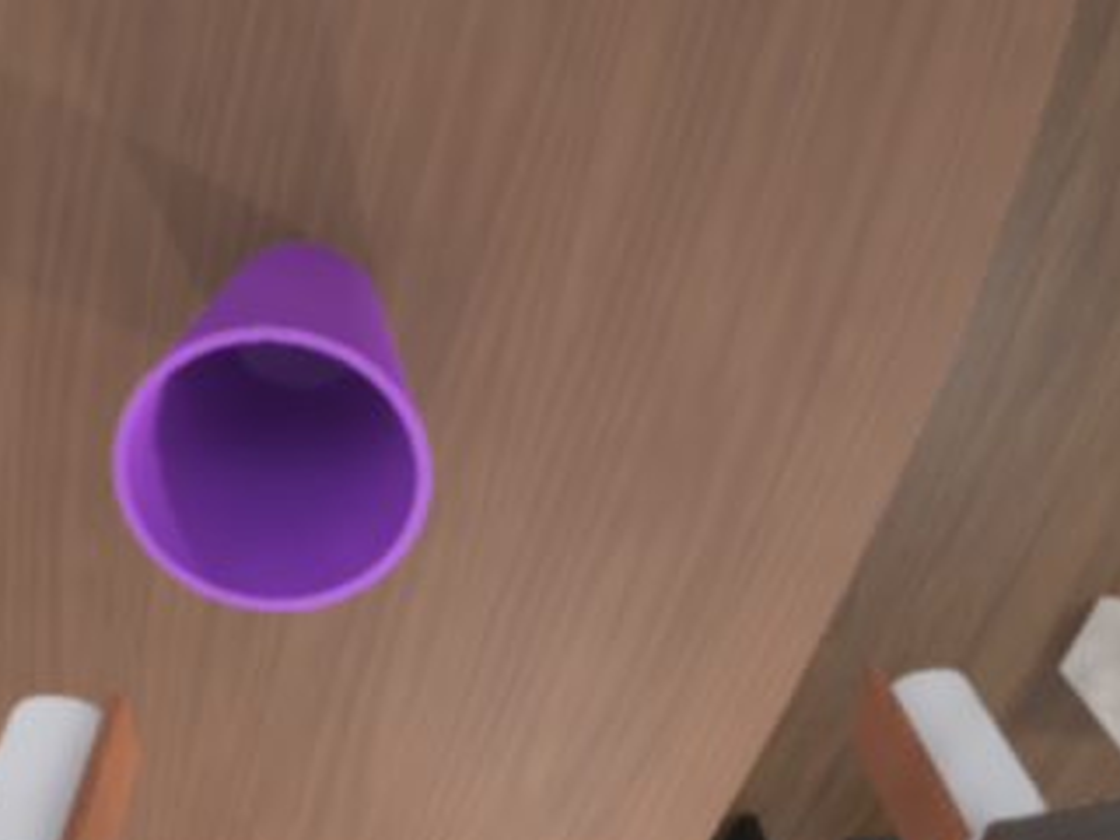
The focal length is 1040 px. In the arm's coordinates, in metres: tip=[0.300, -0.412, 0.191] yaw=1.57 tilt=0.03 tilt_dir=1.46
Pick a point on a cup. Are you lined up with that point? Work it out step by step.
Cup: at (278, 439)
Spot straight below the gripper: (419, 207)
Gap right in the picture ≈ -0.047 m
Gap up in the picture ≈ -0.064 m
Picture right, in the arm's axes = (cos(yaw), sin(yaw)) = (cos(1.57), sin(1.57)) = (0.001, 1.000)
Picture up, in the arm's axes = (-sin(yaw), cos(yaw)) = (-1.000, 0.001)
Move = gap right * picture right + gap up * picture up = -0.047 * (0.001, 1.000) + (-0.064) * (-1.000, 0.001) = (0.064, -0.047) m
Goal = tip + move = (0.300, -0.412) + (0.064, -0.047) = (0.364, -0.459) m
Length of the move = sqrt(0.064^2 + (-0.047)^2) = 0.079 m
Lined up (within 0.02 m)? 0.079 >= 0.02, so no
